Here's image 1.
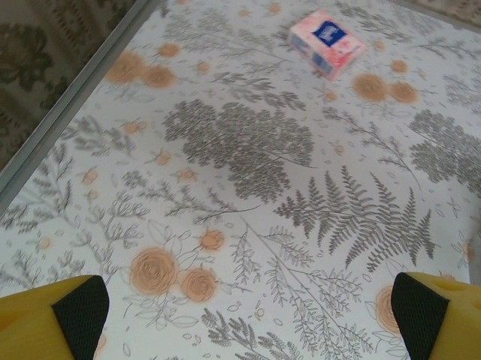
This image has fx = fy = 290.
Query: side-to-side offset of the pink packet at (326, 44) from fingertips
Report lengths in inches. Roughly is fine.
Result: right: 4 inches
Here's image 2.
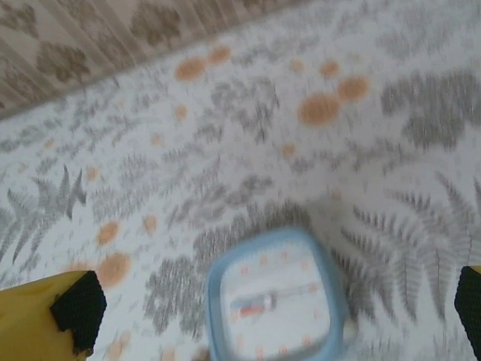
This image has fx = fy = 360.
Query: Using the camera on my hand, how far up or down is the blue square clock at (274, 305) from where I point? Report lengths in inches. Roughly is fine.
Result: down: 5 inches
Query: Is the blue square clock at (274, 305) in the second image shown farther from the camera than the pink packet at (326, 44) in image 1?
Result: no
